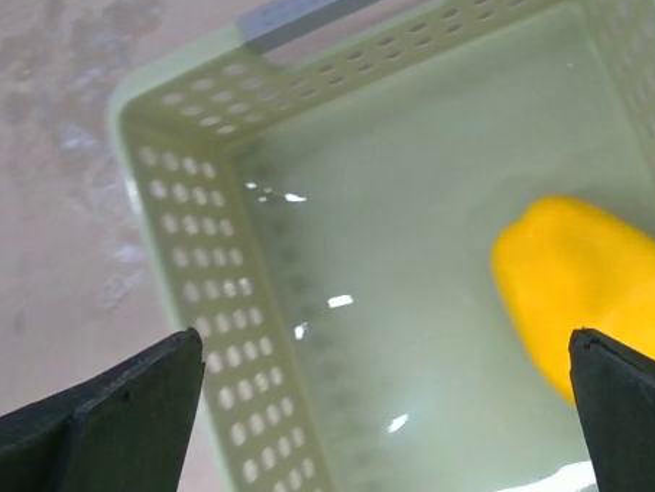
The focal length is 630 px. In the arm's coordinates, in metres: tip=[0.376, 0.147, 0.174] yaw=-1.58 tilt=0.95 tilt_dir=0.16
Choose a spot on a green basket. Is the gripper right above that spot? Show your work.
Green basket: pixel (337, 171)
Where the gripper would land: (462, 339)
Gap right in the picture ≈ -0.060 m
Gap up in the picture ≈ 0.082 m
Picture right, in the arm's axes = (cos(yaw), sin(yaw)) = (cos(-1.58), sin(-1.58)) = (-0.009, -1.000)
Picture up, in the arm's axes = (-sin(yaw), cos(yaw)) = (1.000, -0.009)
Move = gap right * picture right + gap up * picture up = -0.060 * (-0.009, -1.000) + 0.082 * (1.000, -0.009) = (0.083, 0.059) m
Goal = tip + move = (0.376, 0.147) + (0.083, 0.059) = (0.459, 0.206) m
Length of the move = sqrt(0.083^2 + 0.059^2) = 0.102 m
Lined up (within 0.02 m)? 0.102 >= 0.02, so no
